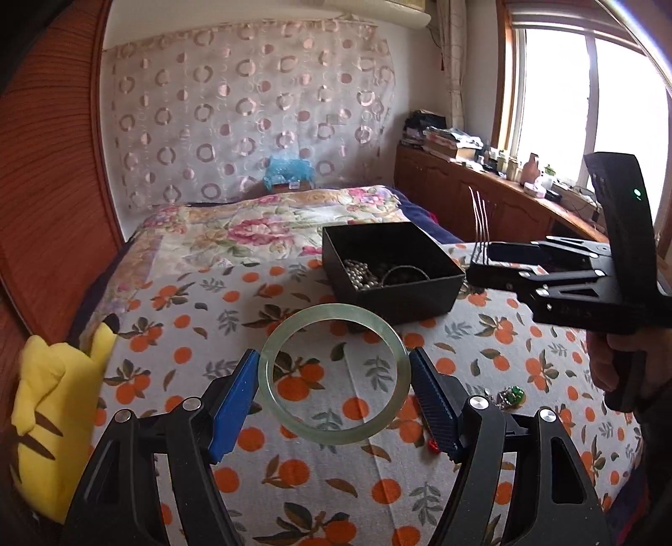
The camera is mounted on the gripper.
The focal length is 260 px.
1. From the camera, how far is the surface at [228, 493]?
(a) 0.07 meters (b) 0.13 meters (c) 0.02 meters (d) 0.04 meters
b
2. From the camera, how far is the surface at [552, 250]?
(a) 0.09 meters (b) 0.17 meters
b
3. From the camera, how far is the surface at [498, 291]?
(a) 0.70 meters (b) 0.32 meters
b
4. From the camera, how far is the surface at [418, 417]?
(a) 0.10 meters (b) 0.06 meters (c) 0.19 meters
c
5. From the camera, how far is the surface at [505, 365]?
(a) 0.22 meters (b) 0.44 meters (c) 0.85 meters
a
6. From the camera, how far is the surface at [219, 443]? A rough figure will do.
0.06 meters
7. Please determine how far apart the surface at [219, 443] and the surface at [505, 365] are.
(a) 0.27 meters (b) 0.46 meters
a
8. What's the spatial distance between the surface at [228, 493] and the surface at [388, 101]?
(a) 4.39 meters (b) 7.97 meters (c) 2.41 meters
c
